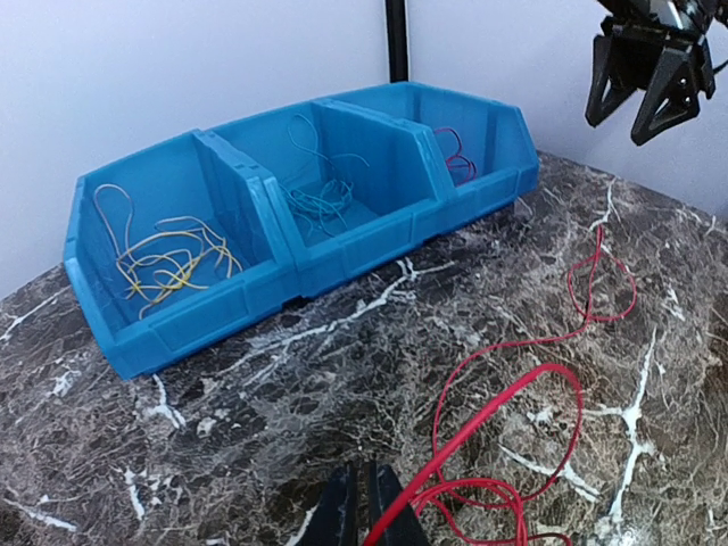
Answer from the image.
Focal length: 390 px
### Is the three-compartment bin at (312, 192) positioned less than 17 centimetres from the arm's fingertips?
No

